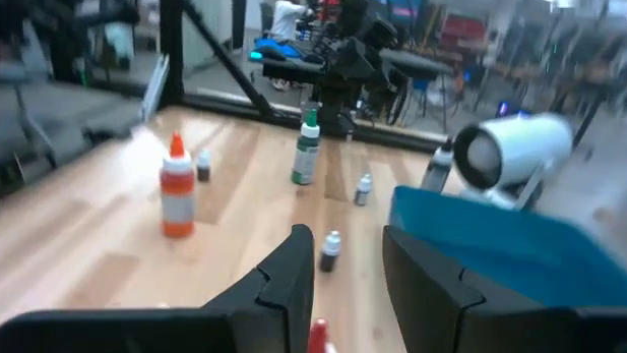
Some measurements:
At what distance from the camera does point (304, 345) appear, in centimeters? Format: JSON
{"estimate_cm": 8.2}
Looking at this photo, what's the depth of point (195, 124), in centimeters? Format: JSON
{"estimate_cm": 68.9}
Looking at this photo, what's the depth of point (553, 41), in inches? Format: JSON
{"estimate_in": 160.2}
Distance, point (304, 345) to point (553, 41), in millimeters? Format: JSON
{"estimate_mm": 5286}
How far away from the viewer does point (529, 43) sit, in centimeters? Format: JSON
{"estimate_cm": 412.8}
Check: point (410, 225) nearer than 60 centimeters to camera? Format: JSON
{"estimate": true}
